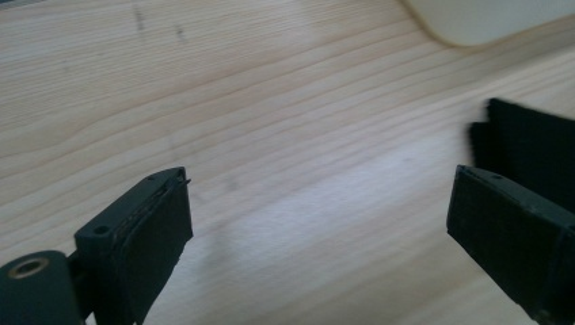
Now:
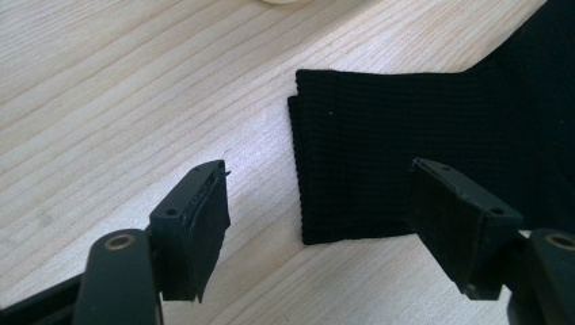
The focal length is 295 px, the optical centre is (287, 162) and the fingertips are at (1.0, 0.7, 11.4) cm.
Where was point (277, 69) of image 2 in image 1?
[456, 98]
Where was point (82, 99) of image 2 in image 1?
[279, 89]
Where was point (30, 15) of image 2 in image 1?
[246, 20]
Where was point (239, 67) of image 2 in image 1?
[420, 89]
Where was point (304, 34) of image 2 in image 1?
[480, 74]
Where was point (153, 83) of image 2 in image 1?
[340, 89]
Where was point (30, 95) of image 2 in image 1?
[237, 78]
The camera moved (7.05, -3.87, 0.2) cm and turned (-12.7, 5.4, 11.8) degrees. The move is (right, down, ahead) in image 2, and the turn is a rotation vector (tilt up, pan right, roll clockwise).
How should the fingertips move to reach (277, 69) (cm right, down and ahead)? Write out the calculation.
In image 1: (456, 98)
Lens distortion: small
Without the rotation = (456, 98) rotated by (12.7, -5.4, -11.8) degrees = (410, -3)
Parallax in x = 410 - 277 = 133 px
Pixels from centre = 410 - 287 = 123 px
Depth = (focal length × move right - pixels from centre × move ahead) / parallax = (295 × 7.05 - 123 × 0.2) / 133 = (2079.75 - 24.6) / 133 = 2055.15 / 133 = 15.5 cm
Right of the camera = (x - centre x) × depth / focal length = (277 - 287) × 15.5 / 295 = -0.5 cm
Down from the camera = (y - centre y) × depth / focal length = (69 - 162) × 15.5 / 295 = -4.9 cm
Offset = (right, down, depth) - fingertips = (-0.5, -4.9, 15.5) - (1.0, 0.7, 11.4) = (-1.5, -5.6, 4.1) cm
Would closing now pinch that exact spot? no
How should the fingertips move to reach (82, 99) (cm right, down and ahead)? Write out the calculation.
In image 1: (279, 89)
Lens distortion: small
Without the rotation = (279, 89) rotated by (12.7, -5.4, -11.8) degrees = (226, 20)
Parallax in x = 226 - 82 = 144 px
Pixels from centre = 226 - 287 = -61 px
Depth = (focal length × move right - pixels from centre × move ahead) / parallax = (295 × 7.05 - (-61) × 0.2) / 144 = (2079.75 - (-12.2)) / 144 = 2091.95 / 144 = 14.5 cm
Right of the camera = (x - centre x) × depth / focal length = (82 - 287) × 14.5 / 295 = -10.1 cm
Down from the camera = (y - centre y) × depth / focal length = (99 - 162) × 14.5 / 295 = -3.1 cm
Offset = (right, down, depth) - fingertips = (-10.1, -3.1, 14.5) - (1.0, 0.7, 11.4) = (-11.1, -3.8, 3.1) cm
Would closing now pinch that exact spot? no
